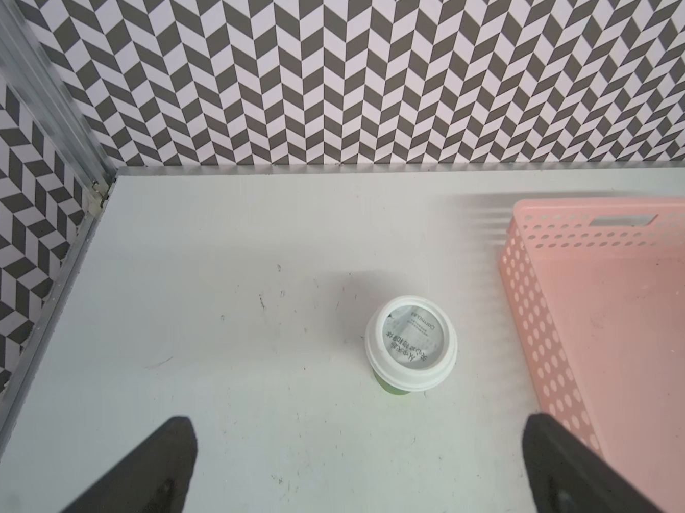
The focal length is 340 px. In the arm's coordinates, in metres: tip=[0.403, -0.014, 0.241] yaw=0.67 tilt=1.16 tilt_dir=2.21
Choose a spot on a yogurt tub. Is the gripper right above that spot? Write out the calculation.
Yogurt tub: at (410, 337)
Going straight down, the gripper lands at: (321, 491)
Gap right in the picture: about 0.068 m
Gap up in the picture: about 0.090 m
Picture right, in the arm's axes = (cos(yaw), sin(yaw)) = (cos(0.67), sin(0.67)) = (0.784, 0.621)
Picture up, in the arm's axes = (-sin(yaw), cos(yaw)) = (-0.621, 0.784)
Move = gap right * picture right + gap up * picture up = 0.068 * (0.784, 0.621) + 0.090 * (-0.621, 0.784) = (-0.003, 0.113) m
New position = tip + move = (0.403, -0.014) + (-0.003, 0.113) = (0.400, 0.099) m
Distance to move = sqrt((-0.003)^2 + 0.113^2) = 0.113 m
Lined up (within 0.02 m)? 0.113 >= 0.02, so no
